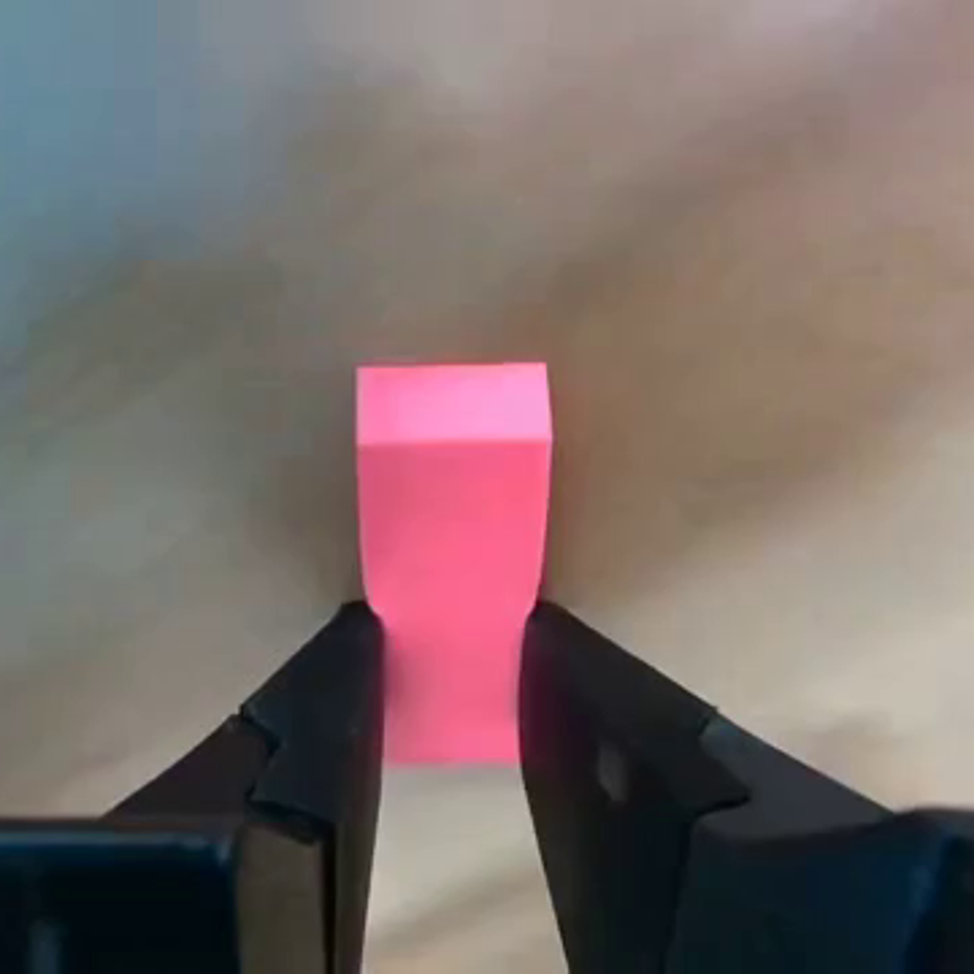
Looking at the picture, what's the actual width of the pink eraser?
approximately 2.0 cm

Quick one: depth of the pink eraser?
approximately 9.2 cm

